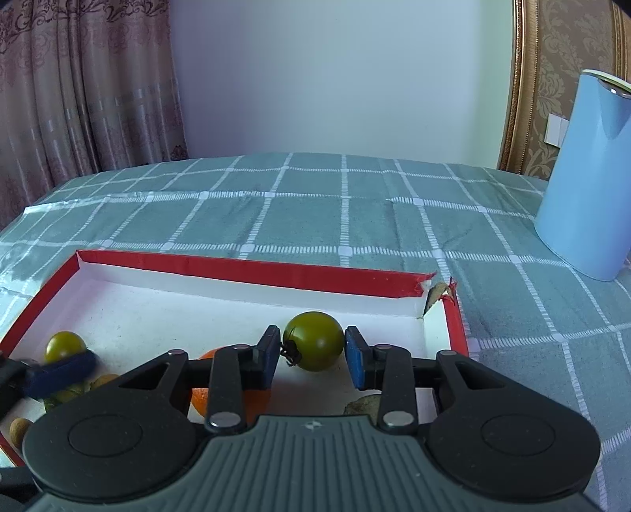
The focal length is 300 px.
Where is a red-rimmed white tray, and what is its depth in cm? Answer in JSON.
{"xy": [134, 306], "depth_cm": 21.1}
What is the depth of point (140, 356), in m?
0.175
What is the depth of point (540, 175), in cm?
65.6
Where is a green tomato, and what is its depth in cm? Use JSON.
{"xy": [64, 344], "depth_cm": 14.1}
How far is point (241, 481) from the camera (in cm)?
4.0
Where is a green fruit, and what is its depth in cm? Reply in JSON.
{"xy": [312, 336], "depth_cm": 13.7}
